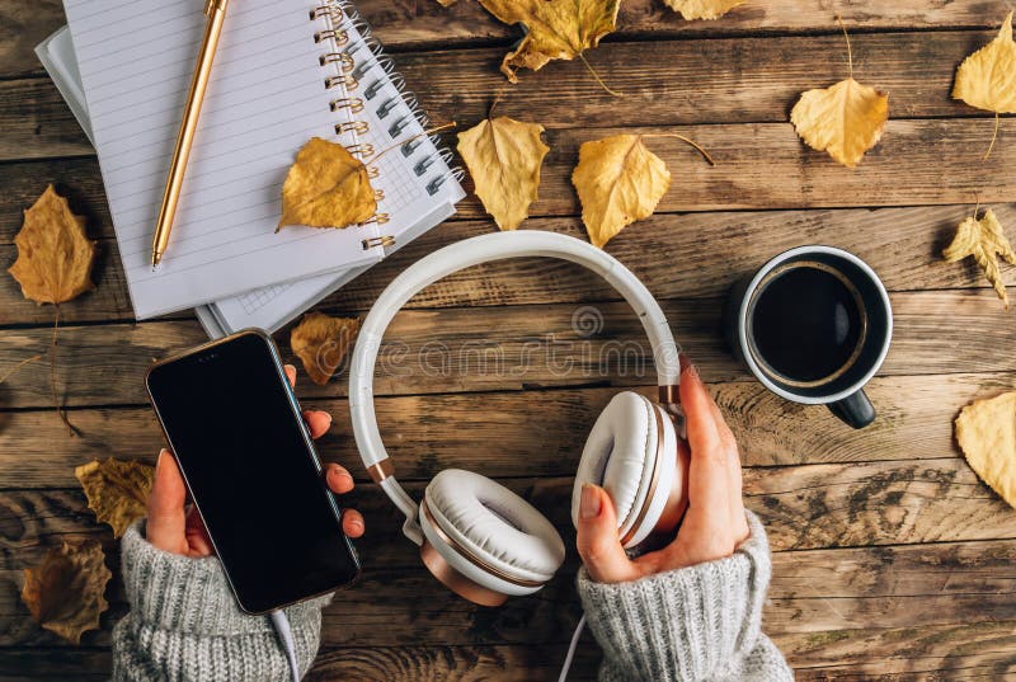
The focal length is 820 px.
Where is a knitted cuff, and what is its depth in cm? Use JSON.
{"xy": [189, 593], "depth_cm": 42.7}
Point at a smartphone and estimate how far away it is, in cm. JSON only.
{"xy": [253, 471], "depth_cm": 43.6}
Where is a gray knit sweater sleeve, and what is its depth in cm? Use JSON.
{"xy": [197, 624], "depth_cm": 43.1}
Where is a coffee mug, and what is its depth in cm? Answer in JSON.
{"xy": [813, 328], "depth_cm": 43.5}
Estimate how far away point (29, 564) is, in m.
0.49
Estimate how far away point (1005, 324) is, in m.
0.50
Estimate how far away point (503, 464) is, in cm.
48.9
